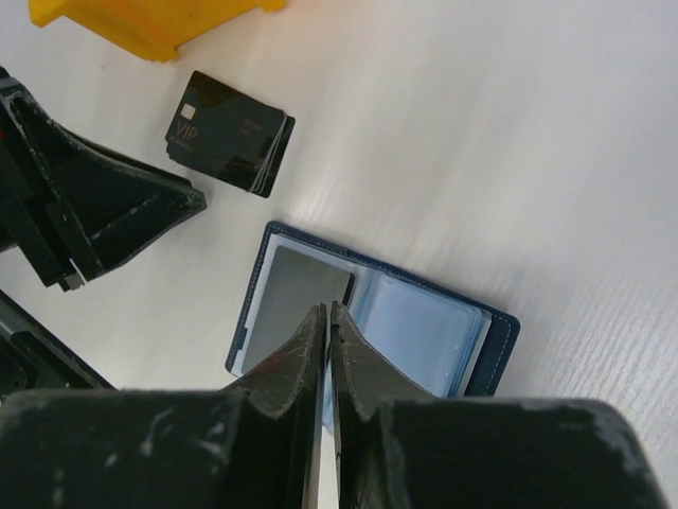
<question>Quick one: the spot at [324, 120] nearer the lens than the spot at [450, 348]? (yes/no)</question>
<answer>No.</answer>
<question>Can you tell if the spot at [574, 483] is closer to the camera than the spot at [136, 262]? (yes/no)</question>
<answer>Yes.</answer>
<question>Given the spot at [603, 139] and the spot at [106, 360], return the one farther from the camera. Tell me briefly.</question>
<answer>The spot at [106, 360] is the farther one.</answer>
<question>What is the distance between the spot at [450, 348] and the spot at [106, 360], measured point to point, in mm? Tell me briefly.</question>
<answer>266 mm</answer>
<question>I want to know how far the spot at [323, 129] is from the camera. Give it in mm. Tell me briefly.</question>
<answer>Somewhere near 252 mm.</answer>
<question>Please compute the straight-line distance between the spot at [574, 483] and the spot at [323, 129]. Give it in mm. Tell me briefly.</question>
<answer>Around 242 mm, point to point.</answer>
